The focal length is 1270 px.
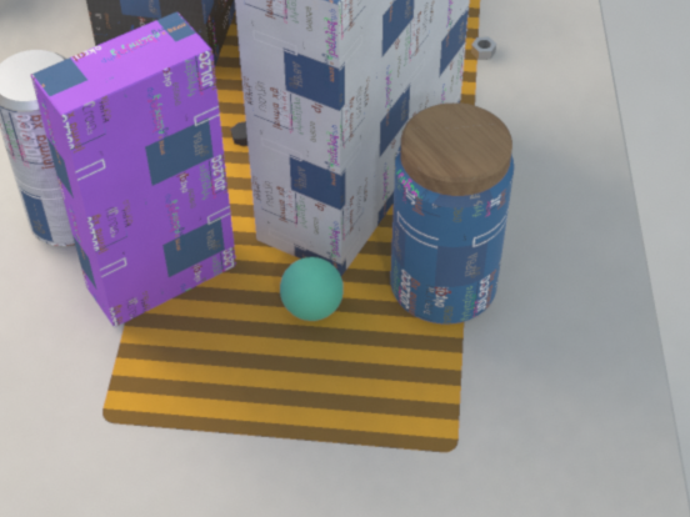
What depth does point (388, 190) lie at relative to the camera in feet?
2.779

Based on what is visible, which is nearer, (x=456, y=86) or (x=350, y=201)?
(x=350, y=201)

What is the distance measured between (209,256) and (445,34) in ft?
0.691

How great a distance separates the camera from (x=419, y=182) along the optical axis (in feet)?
2.340

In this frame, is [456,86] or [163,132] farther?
[456,86]

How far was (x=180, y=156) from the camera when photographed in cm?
73.2

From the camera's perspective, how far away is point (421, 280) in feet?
2.529

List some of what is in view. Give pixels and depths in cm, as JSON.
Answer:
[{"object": "box", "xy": [340, 84], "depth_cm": 69.8}, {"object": "ball", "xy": [311, 289], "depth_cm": 77.8}, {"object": "nut", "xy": [484, 48], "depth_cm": 96.8}, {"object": "jar", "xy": [450, 211], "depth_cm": 71.5}]

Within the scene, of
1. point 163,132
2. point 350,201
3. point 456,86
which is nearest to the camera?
point 163,132

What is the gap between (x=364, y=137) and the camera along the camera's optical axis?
76.6 cm

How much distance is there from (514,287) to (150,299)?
0.233 meters

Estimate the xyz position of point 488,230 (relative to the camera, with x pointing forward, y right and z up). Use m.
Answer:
(0.737, 0.083, 0.016)

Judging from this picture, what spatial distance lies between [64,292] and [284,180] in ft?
0.543

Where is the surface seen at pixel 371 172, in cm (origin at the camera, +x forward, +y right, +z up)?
(80.3, 1.7, 5.4)

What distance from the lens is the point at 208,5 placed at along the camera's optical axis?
91.0 cm

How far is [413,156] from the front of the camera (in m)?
0.710

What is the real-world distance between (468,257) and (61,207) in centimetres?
26.4

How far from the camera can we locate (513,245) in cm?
84.7
